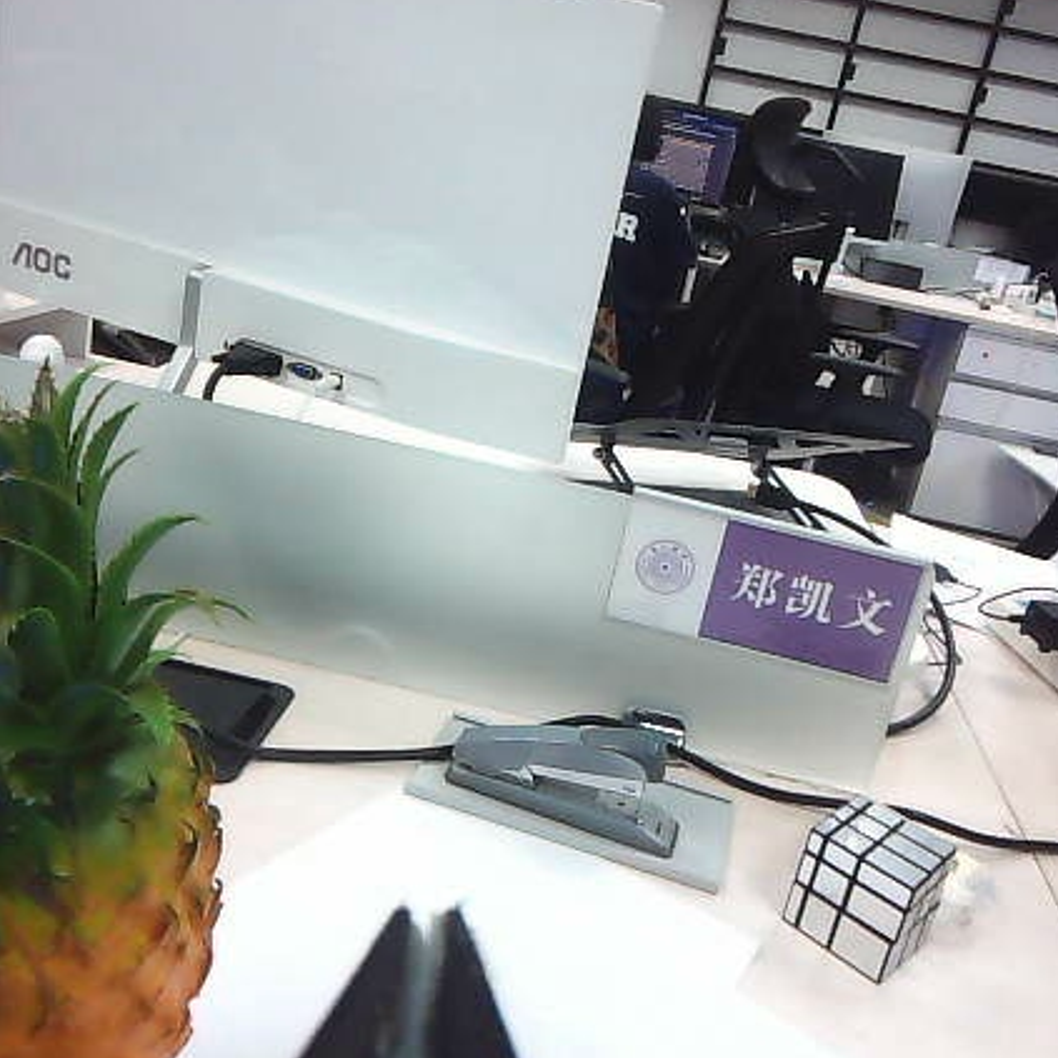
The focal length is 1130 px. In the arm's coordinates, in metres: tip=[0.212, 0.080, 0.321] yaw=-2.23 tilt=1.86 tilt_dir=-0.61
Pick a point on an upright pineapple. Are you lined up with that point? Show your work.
Upright pineapple: at (38, 874)
Going straight down, the gripper lands: below the picture
Error right in the picture ≈ -0.103 m
Error up in the picture ≈ 0.179 m
Picture right, in the arm's axes = (cos(yaw), sin(yaw)) = (cos(-2.23), sin(-2.23)) = (-0.612, -0.790)
Picture up, in the arm's axes = (-sin(yaw), cos(yaw)) = (0.790, -0.612)
Move = error right × picture right + error up × picture up = -0.103 × (-0.612, -0.790) + 0.179 × (0.790, -0.612) = (0.204, -0.028) m
Goal = tip + move = (0.212, 0.080) + (0.204, -0.028) = (0.416, 0.052) m
Length of the move = √(0.204² + (-0.028)²) = 0.206 m
Lined up (within 0.02 m)? 0.206 ≥ 0.02, so no
